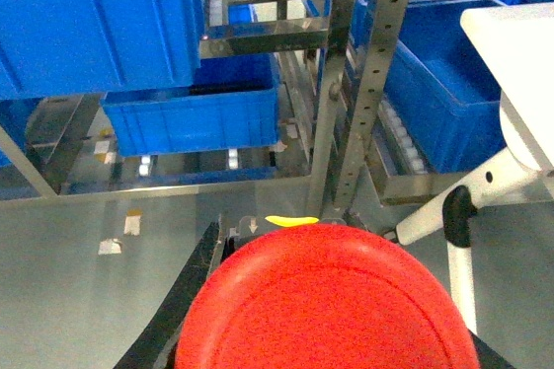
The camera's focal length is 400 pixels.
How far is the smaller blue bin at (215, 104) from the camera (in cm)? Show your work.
Actual size ≈ 40.2 cm
Edge pixels: (107, 115), (277, 99)
Size in pixels = sqrt((277 - 107)^2 + (115 - 99)^2) = 171 px
Depth = focal length * actual size / size in pixels = 400 * 40.2 / 171 = 94.0 cm
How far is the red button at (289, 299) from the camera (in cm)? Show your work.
Actual size ≈ 4.0 cm
Edge pixels: (195, 299), (450, 299)
Size in pixels = 450 - 195 = 255 px
Depth = focal length * actual size / size in pixels = 400 * 4.0 / 255 = 6.3 cm
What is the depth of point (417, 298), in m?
0.06
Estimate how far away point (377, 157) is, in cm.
87.6
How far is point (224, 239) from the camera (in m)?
0.09
